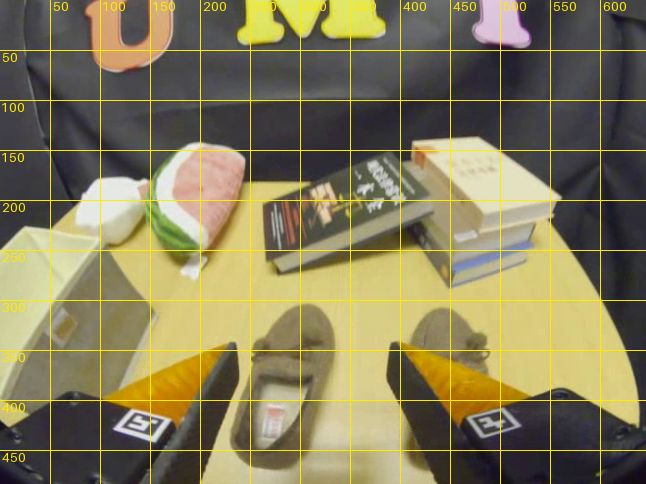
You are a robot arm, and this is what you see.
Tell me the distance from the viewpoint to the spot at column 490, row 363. 32.9 cm.
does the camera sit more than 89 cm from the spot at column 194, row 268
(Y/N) N.
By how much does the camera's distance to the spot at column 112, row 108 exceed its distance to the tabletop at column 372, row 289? 22.3 cm.
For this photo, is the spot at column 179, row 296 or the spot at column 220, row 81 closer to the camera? The spot at column 179, row 296.
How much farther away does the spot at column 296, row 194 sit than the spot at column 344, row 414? 27.8 cm.
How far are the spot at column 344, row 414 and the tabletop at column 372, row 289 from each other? 22.4 cm.
